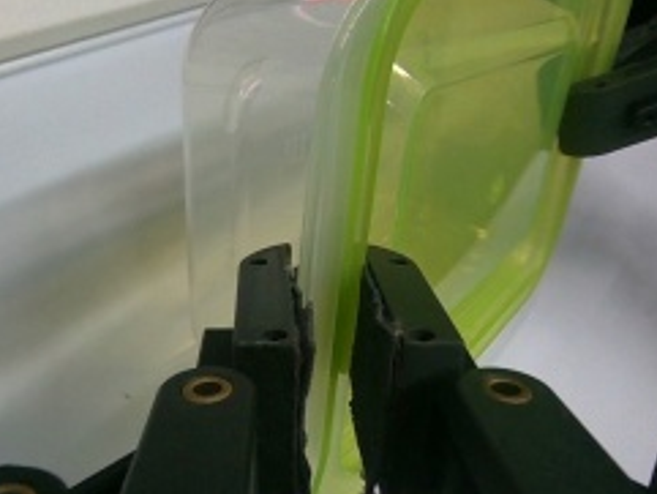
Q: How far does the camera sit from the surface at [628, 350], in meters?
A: 0.263 meters
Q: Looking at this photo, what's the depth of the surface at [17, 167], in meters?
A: 0.172 meters
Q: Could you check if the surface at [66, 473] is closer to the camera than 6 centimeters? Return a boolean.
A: False
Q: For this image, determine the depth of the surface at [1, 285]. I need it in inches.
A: 5.9 inches
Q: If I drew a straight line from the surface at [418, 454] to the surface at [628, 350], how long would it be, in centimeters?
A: 21.7 centimeters
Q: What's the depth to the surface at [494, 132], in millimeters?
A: 189 millimeters
